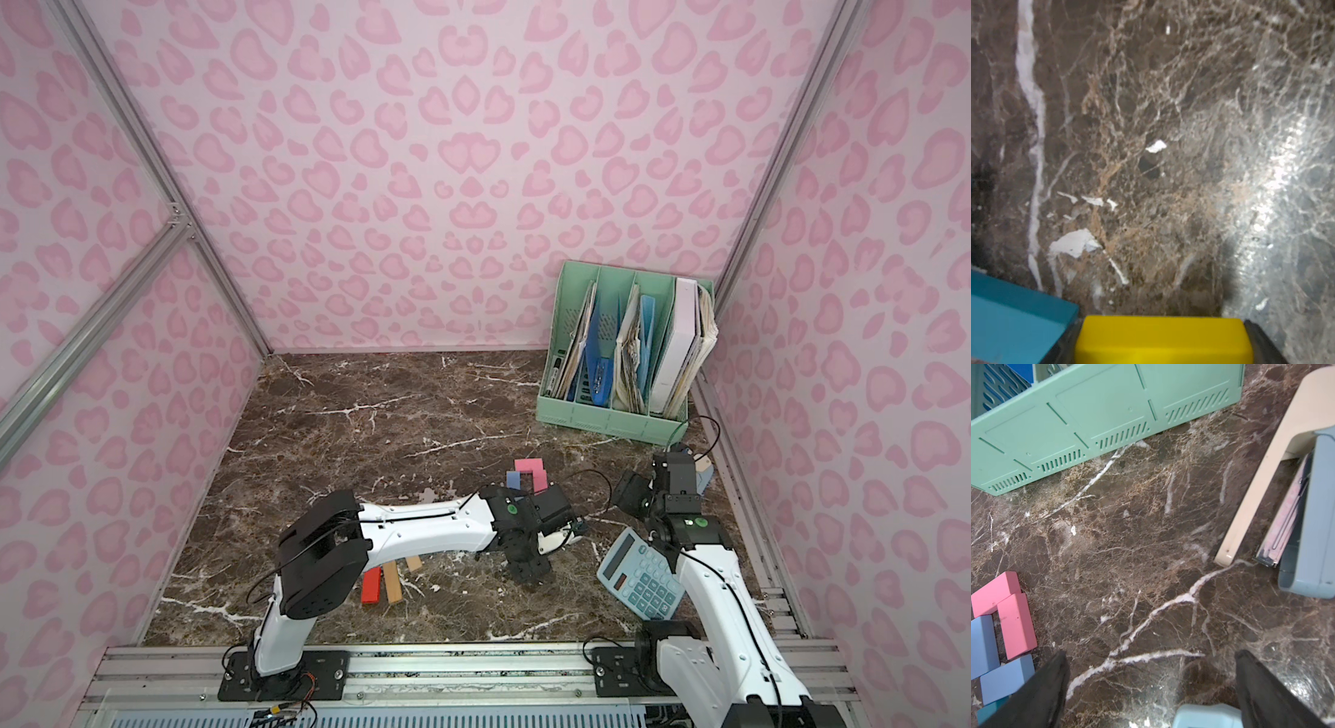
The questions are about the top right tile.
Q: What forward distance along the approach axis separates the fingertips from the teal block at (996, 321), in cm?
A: 0.9
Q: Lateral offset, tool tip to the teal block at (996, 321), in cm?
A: left 7.2
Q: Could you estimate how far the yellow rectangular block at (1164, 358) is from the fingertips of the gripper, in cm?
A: 1.5
